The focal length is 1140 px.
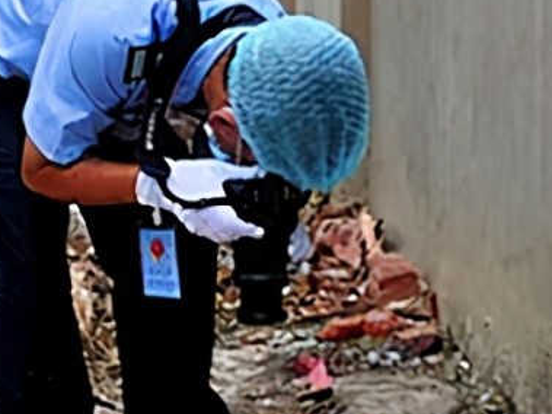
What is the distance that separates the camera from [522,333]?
2.87 m

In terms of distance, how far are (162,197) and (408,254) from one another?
2314 millimetres

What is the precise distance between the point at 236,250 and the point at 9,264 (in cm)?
50

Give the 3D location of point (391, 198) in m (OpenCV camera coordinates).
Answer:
(0.45, -0.03, 4.56)

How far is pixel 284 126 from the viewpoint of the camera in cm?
182

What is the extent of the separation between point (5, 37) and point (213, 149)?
480 mm

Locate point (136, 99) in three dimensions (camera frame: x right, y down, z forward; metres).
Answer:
(-0.25, -0.19, 2.03)

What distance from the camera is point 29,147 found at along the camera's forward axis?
204cm

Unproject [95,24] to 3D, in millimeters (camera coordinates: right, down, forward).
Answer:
(-304, -308, 1897)

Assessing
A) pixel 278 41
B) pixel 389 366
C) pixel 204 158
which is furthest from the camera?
pixel 389 366

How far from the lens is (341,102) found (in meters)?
1.85

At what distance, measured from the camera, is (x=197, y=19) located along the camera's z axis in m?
1.95

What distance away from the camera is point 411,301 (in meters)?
3.90

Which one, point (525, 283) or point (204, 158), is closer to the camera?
point (204, 158)

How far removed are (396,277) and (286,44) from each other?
2.26m

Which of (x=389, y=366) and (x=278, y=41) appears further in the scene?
(x=389, y=366)

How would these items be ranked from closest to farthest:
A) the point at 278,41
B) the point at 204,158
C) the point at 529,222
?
the point at 278,41, the point at 204,158, the point at 529,222

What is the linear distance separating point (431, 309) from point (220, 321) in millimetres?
759

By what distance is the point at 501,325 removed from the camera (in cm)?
304

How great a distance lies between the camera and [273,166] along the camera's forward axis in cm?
189

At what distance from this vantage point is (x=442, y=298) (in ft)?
12.1

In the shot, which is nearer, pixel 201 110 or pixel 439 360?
pixel 201 110

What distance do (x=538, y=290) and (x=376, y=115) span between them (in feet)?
7.12
